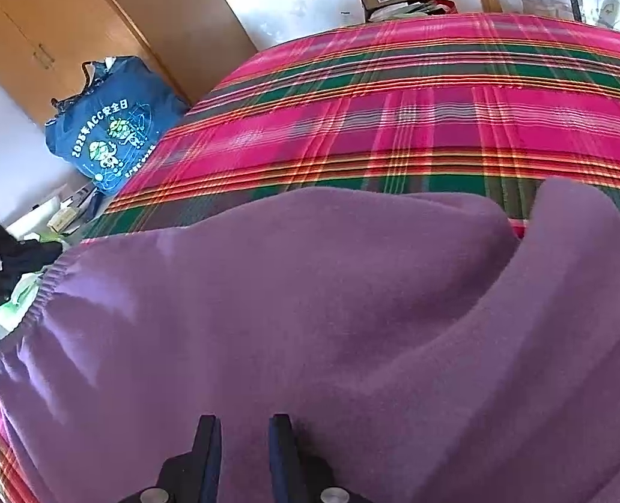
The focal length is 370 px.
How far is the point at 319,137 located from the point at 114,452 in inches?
10.33

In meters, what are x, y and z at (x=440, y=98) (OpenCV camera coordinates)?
(0.111, -0.130, 0.276)

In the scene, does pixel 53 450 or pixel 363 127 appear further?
pixel 363 127

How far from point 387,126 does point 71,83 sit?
1.309m

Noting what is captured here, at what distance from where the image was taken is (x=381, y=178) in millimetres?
229

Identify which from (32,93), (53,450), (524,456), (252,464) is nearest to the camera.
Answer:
(524,456)

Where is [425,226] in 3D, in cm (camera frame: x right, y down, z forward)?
(5.0, -1.2, 15.7)

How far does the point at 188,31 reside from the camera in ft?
3.540

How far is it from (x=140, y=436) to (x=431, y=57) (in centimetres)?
42.0

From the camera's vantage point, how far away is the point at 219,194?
0.288 m

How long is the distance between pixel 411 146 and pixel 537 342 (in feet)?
0.545

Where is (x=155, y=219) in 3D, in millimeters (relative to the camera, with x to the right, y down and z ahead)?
(-133, -32, 305)

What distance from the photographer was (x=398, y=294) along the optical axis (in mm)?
141

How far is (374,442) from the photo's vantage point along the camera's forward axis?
11.1cm

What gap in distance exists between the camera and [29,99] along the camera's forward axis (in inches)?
44.93

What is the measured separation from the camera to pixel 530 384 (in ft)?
0.340

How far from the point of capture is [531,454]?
0.297 ft

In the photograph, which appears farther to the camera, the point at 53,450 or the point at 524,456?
the point at 53,450

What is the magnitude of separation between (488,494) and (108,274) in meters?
0.242

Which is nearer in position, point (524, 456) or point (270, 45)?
point (524, 456)

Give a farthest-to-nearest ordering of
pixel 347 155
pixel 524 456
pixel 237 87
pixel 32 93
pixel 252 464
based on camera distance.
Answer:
1. pixel 32 93
2. pixel 237 87
3. pixel 347 155
4. pixel 252 464
5. pixel 524 456

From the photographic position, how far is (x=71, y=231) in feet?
2.402

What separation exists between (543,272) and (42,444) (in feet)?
0.882
